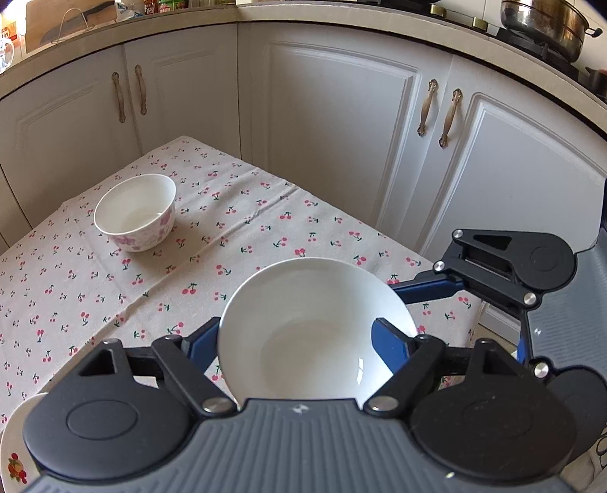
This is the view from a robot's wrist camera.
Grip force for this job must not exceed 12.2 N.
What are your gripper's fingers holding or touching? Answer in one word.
Bowl
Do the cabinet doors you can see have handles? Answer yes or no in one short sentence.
Yes, the cabinet doors have handles.
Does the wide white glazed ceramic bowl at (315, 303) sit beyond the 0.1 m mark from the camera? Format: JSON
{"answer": true}
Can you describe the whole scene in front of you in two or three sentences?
I am in a kitchen, looking over a table covered with a pale cloth printed with small red cherries. A white bowl is between my gripper's fingers, a smaller bowl with a pink pattern stands further back, and part of a plate shows at the lower left. Behind the table are white cabinets under a curved countertop, with a metal pot on the stove at the upper right.
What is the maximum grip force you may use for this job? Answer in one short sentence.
The maximum grip force is 12.2 N.
